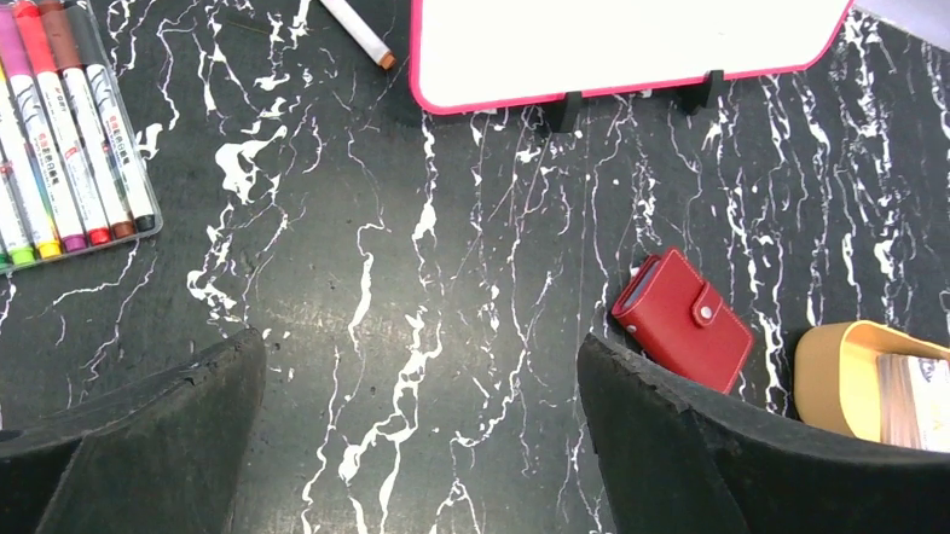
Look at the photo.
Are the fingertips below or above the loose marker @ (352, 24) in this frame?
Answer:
Below.
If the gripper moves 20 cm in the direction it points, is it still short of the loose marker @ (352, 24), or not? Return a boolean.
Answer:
True
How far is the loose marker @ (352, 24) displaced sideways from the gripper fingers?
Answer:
Left: 5 cm.
